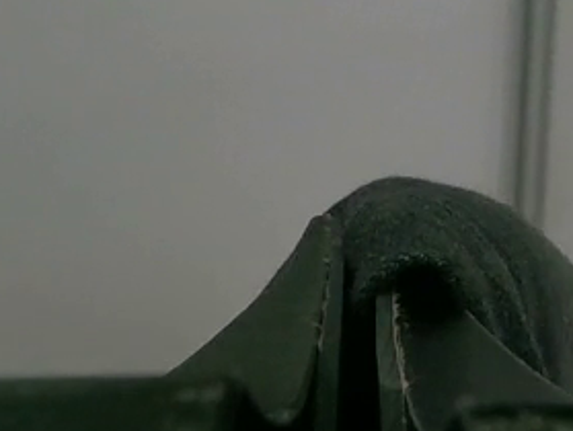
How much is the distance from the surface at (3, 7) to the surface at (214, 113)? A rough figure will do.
0.12 m

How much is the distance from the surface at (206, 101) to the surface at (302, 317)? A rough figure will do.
0.35 m

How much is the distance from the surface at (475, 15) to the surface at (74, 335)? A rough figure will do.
0.38 m

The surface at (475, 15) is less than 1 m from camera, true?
yes

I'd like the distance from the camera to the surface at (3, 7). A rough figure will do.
0.37 m

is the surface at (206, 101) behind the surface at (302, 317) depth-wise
yes

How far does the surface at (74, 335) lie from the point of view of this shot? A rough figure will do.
0.43 m

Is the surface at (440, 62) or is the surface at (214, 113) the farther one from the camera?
the surface at (440, 62)

